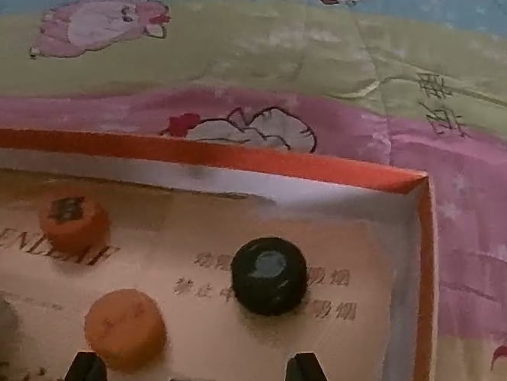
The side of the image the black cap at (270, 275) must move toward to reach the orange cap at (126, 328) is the left.
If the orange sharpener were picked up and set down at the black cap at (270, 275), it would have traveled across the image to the right.
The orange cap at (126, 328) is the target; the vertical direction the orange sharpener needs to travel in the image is down.
